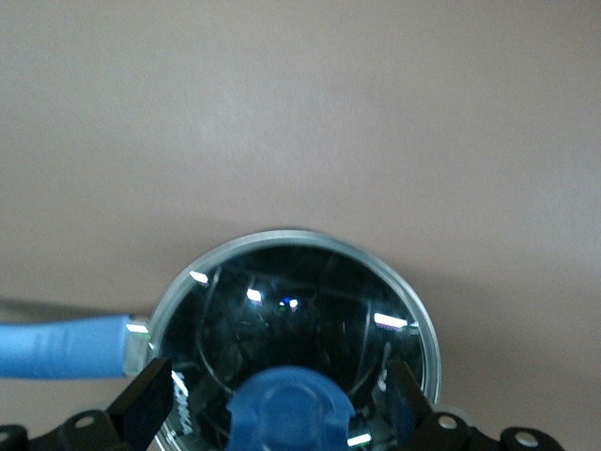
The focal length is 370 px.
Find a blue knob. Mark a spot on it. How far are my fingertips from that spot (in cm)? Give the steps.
Where the fingertips would meet: pixel (280, 367), depth: about 16.4 cm
Blue knob: pixel (292, 413), depth: about 16.2 cm
Ahead = object depth - fingertip depth = 16.2 - 16.4 = -0.2 cm
Right of the fingertips: about 0.5 cm
Down from the fingertips: about 2.0 cm
Distance = sqrt(ahead^2 + right^2 + down^2) = sqrt((-0.2)^2 + 0.5^2 + 2.0^2) = 2.1 cm
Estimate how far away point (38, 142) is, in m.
0.275
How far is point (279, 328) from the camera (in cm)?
24.9
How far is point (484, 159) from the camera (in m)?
0.284
